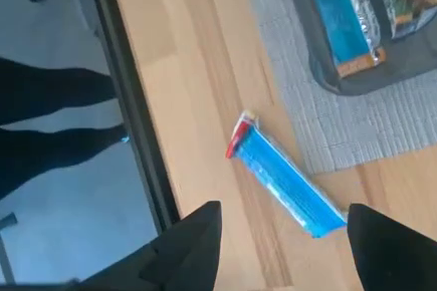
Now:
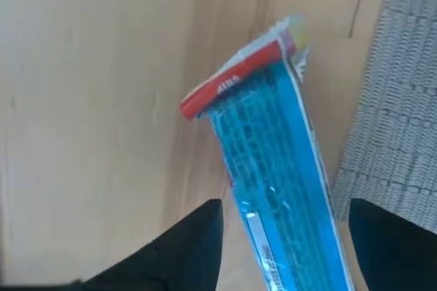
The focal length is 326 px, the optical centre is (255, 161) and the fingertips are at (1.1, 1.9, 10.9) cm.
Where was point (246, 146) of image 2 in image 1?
[251, 158]
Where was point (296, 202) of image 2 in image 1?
[281, 173]
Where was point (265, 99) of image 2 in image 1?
[249, 140]
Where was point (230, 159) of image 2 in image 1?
[249, 166]
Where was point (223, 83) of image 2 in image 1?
[234, 141]
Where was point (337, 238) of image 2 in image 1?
[308, 183]
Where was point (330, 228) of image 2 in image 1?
[301, 179]
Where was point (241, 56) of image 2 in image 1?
[236, 131]
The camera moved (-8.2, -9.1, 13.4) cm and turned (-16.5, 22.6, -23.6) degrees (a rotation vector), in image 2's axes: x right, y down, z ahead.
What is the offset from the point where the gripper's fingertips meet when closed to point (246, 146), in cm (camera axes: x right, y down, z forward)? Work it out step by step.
Same point in image 1: (251, 158)
Lens distortion: small
With the camera's turn undone = (251, 158) rotated by (16.5, -22.6, 23.6) degrees = (137, 28)
Parallax in y = 28 - 146 = -118 px
Pixels from centre = 28 - 161 = -133 px
Depth = (focal length · move down - pixels from centre · move ahead) / parallax = (326 · (-9.1) - (-133) · 13.4) / (-118) = (-2966.6 - (-1782.2)) / (-118) = -1184.4 / (-118) = 10.0 cm
Right of the camera = (x - centre x) · depth / focal length = (246 - 255) · 10.0 / 326 = -0.3 cm
Down from the camera = (y - centre y) · depth / focal length = (146 - 161) · 10.0 / 326 = -0.5 cm
From the fingertips = (right, down, depth) - fingertips = (-0.3, -0.5, 10.0) - (1.1, 1.9, 10.9) = (-1.4, -2.4, -0.9) cm
Would the fingertips close on that exact spot? no
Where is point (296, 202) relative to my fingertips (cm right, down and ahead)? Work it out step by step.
Same point in image 1: (281, 173)
Lens distortion: small
With the camera's turn undone = (281, 173) rotated by (16.5, -22.6, 23.6) degrees = (164, 59)
Parallax in y = 59 - 202 = -143 px
Pixels from centre = 59 - 161 = -102 px
Depth = (focal length · move down - pixels from centre · move ahead) / parallax = (326 · (-9.1) - (-102) · 13.4) / (-143) = (-2966.6 - (-1366.8)) / (-143) = -1599.8 / (-143) = 11.2 cm
Right of the camera = (x - centre x) · depth / focal length = (296 - 255) · 11.2 / 326 = 1.4 cm
Down from the camera = (y - centre y) · depth / focal length = (202 - 161) · 11.2 / 326 = 1.4 cm
From the fingertips = (right, down, depth) - fingertips = (1.4, 1.4, 11.2) - (1.1, 1.9, 10.9) = (0.3, -0.5, 0.3) cm
Would the fingertips close on that exact spot? yes
